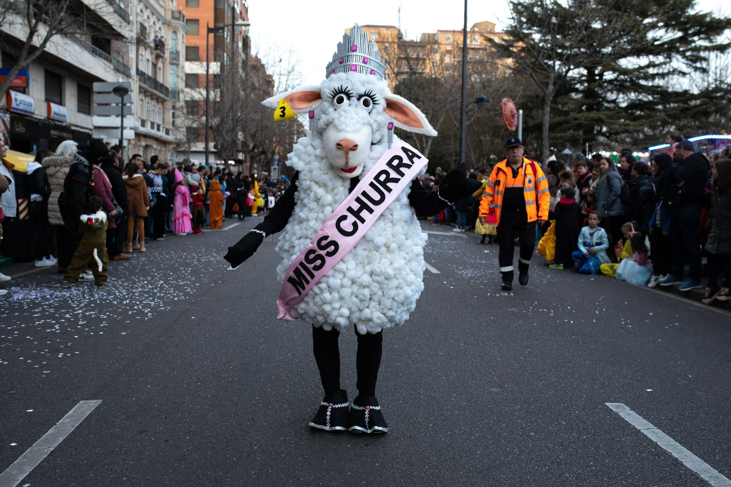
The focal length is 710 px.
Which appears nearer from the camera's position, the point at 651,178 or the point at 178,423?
the point at 178,423

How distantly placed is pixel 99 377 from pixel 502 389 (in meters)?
2.81

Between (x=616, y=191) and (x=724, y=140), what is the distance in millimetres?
7859

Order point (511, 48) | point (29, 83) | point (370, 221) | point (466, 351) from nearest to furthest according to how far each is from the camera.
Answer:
point (370, 221) < point (466, 351) < point (29, 83) < point (511, 48)

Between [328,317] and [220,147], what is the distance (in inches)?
1678

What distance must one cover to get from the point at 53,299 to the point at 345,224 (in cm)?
589

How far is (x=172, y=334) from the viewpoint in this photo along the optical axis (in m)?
6.46

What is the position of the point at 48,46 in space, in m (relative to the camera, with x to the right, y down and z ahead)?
(-12.01, -7.45, 27.03)

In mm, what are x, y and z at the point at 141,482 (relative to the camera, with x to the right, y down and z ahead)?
(-1033, 1103, 3285)

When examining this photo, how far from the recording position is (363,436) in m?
3.91

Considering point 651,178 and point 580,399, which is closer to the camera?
point 580,399

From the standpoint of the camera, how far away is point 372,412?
3.92 meters

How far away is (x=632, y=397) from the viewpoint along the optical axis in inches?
185

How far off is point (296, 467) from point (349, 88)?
6.46 feet

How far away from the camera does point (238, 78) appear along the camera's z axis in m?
43.0

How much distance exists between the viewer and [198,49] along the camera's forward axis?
232 feet

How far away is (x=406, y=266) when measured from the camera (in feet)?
12.7

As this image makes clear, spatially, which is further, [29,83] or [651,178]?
[29,83]

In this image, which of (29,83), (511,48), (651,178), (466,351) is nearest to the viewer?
(466,351)

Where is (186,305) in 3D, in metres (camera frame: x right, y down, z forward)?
(-2.01, 0.70, 8.02)

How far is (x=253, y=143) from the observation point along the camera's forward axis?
4734cm

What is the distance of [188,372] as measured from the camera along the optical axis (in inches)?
204

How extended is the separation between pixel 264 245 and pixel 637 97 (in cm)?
2701
